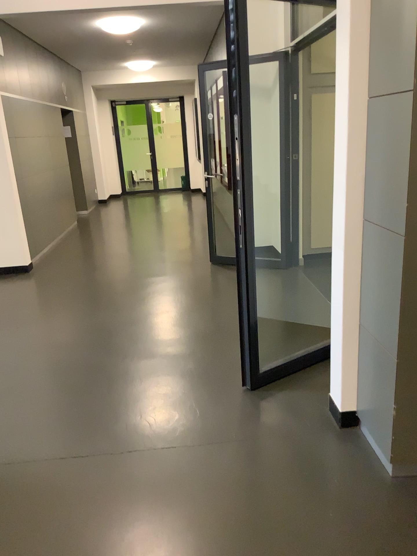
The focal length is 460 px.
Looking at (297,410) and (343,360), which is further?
(297,410)

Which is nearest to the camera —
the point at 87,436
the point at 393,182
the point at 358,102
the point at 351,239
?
the point at 393,182

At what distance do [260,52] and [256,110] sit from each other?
1503 millimetres

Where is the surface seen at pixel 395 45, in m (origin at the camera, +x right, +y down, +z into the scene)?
(0.66, -0.79, 1.62)

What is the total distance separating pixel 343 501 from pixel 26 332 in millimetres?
2932

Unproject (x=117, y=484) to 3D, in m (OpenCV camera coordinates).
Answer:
(-0.41, 0.97, 2.11)

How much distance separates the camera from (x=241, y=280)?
258 centimetres

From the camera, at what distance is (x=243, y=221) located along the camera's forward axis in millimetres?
2486

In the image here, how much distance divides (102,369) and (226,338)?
97 cm

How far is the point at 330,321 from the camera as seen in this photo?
7.57 ft

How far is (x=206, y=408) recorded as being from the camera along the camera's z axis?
104 inches

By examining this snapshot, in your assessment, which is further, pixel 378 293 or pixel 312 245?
pixel 312 245

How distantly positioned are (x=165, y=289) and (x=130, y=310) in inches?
24.9

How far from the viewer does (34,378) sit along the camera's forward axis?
3127mm

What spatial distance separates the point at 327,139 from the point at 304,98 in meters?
0.33

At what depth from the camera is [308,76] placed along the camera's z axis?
9.71 feet

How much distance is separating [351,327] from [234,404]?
867mm

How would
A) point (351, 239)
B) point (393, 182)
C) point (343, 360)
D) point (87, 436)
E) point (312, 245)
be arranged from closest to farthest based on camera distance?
point (393, 182)
point (351, 239)
point (343, 360)
point (87, 436)
point (312, 245)

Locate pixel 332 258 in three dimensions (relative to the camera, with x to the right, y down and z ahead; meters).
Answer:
(0.60, -0.06, 2.23)

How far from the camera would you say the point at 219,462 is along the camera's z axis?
220 centimetres

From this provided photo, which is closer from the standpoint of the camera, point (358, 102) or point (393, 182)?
point (393, 182)

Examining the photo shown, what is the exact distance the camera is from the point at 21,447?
2.41 meters

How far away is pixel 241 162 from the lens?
7.87 feet
